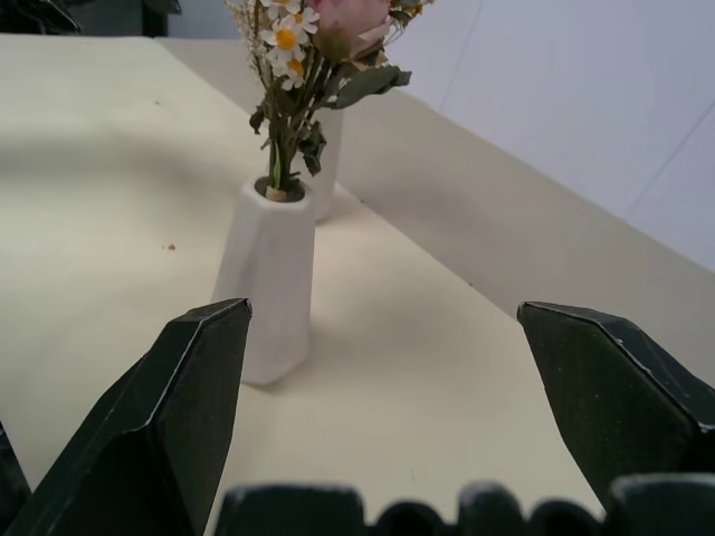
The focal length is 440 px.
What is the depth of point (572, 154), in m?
0.677
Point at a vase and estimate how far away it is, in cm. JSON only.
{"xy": [266, 265], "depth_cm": 24.5}
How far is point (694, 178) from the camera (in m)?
0.579
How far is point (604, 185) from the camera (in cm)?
65.9
